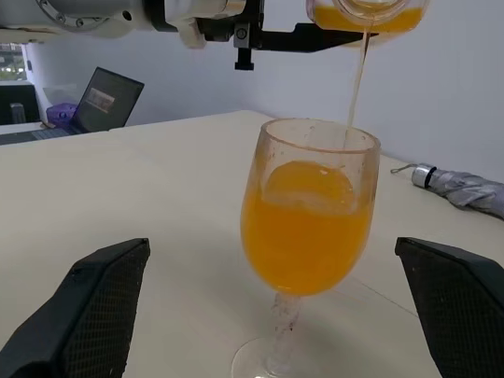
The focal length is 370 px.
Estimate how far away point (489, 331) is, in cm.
6.7
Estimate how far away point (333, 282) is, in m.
0.215
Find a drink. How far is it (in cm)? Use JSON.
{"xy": [306, 223], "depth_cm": 18.8}
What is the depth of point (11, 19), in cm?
24.4
